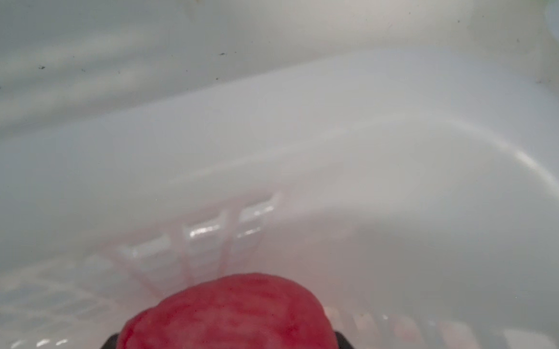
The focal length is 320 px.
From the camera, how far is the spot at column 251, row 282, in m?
That's 0.086 m.

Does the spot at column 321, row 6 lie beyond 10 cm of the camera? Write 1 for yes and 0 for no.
1

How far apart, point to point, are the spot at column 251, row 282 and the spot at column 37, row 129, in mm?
I get 114 mm.

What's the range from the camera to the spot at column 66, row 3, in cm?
Approximately 14.1 cm.

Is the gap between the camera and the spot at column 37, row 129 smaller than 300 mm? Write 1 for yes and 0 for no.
1

